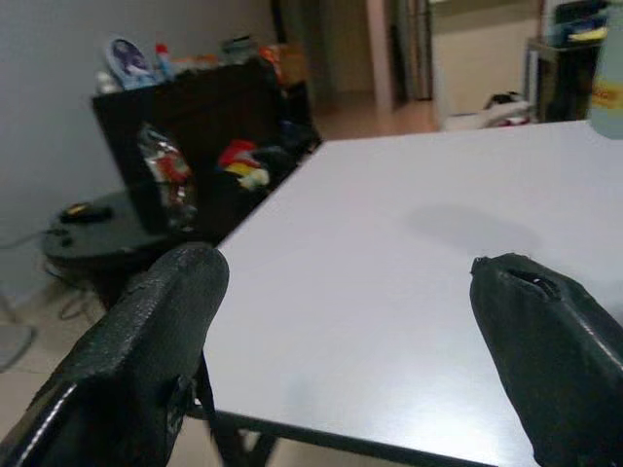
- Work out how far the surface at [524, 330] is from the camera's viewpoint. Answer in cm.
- Roughly 7.7 cm from the viewpoint.
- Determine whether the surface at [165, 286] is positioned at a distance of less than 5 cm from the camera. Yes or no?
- no
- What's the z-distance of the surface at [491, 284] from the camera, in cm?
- Close to 9.0 cm.
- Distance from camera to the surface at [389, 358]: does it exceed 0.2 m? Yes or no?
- yes
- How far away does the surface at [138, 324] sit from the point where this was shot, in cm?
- Around 6.4 cm.
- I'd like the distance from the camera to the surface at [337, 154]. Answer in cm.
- Somewhere near 82.1 cm.
